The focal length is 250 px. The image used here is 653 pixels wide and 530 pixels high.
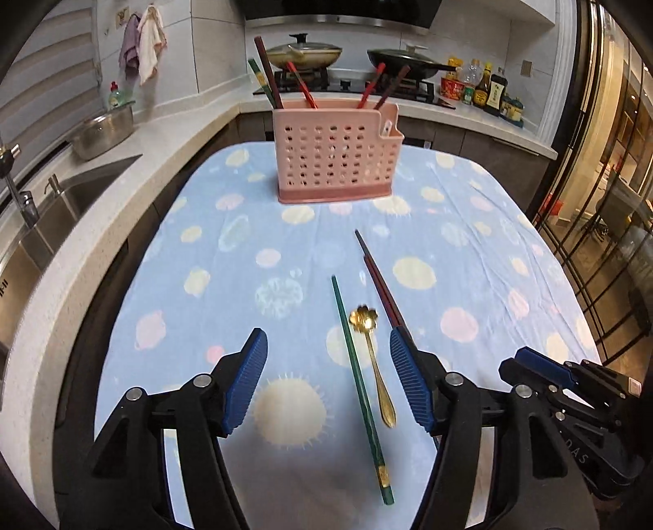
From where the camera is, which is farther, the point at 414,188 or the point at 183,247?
the point at 414,188

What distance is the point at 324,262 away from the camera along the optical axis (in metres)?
0.293

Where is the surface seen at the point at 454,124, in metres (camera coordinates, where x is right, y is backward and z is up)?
(0.440, -0.689, 0.483)

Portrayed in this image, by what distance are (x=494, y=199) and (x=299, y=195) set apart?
0.395 meters

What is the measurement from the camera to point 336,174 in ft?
1.122

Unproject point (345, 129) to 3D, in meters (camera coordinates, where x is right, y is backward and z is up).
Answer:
(0.024, -0.292, 0.174)

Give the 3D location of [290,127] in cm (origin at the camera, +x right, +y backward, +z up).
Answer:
(-4.6, -28.1, 17.3)

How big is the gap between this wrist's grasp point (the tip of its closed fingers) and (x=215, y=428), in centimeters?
7.9

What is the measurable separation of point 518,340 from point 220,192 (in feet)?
1.590

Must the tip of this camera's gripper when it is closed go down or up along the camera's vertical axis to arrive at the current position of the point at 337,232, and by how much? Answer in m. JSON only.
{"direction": "up", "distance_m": 0.076}

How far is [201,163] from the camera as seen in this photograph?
1.624 feet

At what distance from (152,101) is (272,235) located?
2.755ft

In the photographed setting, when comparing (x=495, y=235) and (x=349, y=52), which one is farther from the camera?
(x=349, y=52)

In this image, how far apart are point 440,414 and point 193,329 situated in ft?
0.781

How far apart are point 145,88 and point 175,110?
0.580 ft

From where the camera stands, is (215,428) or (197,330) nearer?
(215,428)

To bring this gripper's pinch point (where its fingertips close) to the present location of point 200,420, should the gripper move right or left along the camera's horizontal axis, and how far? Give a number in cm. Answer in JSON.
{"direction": "left", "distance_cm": 3.8}

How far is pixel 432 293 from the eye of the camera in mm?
268

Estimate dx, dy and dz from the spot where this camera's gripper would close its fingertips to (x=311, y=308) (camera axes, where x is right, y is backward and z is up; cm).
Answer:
(-1.6, -12.1, -1.0)

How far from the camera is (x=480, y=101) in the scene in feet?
2.903

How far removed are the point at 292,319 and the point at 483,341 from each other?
20.7 cm

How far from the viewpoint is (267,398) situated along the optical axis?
0.190m

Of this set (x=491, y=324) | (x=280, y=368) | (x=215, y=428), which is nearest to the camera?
(x=215, y=428)

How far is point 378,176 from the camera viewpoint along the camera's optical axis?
1.189 feet

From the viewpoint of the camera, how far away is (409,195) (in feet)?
1.299

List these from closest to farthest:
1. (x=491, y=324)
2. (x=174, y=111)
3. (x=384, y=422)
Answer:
(x=384, y=422) < (x=491, y=324) < (x=174, y=111)

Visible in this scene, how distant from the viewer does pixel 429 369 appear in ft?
0.263
